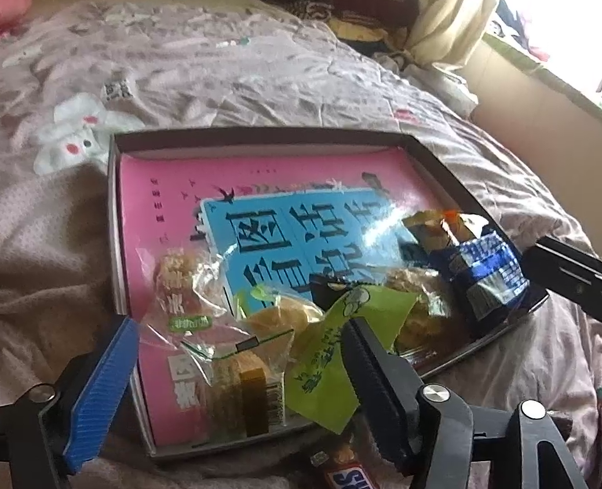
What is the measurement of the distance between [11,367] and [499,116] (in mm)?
1974

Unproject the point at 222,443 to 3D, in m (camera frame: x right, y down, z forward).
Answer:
(-0.028, 0.080, 0.124)

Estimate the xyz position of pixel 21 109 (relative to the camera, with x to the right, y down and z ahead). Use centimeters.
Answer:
(-28.4, -14.0, 26.6)

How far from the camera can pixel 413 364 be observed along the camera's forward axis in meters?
0.18

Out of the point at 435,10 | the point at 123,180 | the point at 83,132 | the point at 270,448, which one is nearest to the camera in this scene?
the point at 270,448

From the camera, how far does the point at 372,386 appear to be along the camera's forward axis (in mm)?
90

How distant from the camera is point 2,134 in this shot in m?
0.23

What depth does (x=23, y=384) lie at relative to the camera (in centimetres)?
12.8

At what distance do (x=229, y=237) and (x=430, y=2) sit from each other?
1.86m

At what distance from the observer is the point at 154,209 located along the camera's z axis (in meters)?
0.23

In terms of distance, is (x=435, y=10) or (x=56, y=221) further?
(x=435, y=10)

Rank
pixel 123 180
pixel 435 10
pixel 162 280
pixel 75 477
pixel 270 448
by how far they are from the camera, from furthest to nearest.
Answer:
1. pixel 435 10
2. pixel 123 180
3. pixel 162 280
4. pixel 270 448
5. pixel 75 477

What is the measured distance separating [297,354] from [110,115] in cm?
29.9

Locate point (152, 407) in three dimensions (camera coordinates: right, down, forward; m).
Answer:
(-0.067, 0.078, 0.146)

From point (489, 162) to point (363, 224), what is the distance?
0.33 meters

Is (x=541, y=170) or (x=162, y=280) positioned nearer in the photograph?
(x=162, y=280)

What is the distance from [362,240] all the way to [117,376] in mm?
211

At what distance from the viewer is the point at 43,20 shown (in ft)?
1.70

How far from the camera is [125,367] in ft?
0.30

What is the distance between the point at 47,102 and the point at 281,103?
28.3 cm

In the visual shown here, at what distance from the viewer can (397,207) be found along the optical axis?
1.030 ft

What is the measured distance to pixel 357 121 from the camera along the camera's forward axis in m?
0.45
